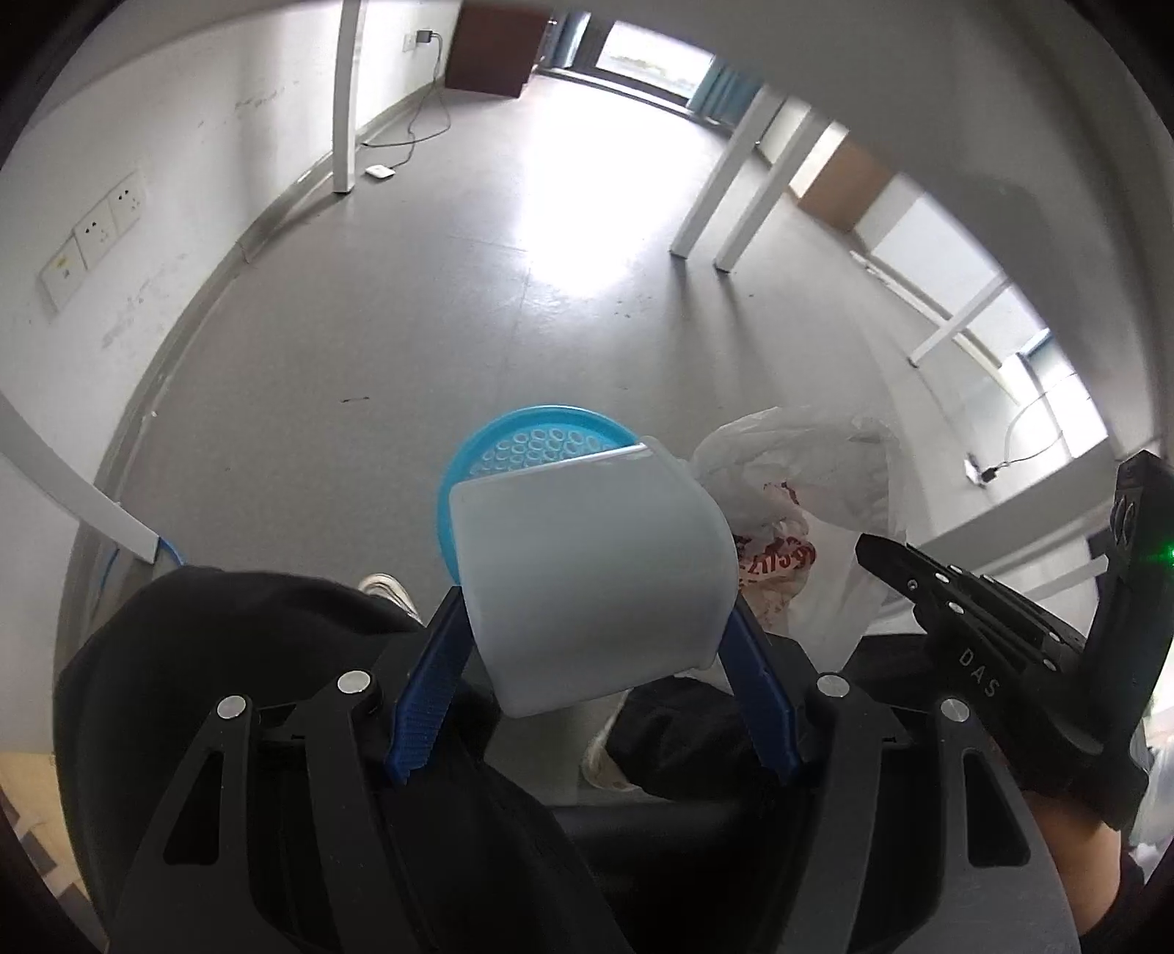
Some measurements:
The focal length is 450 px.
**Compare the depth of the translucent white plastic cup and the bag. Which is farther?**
bag

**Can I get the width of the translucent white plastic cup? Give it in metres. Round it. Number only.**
0.06

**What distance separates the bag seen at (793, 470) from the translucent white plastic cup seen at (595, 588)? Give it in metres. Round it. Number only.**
0.11

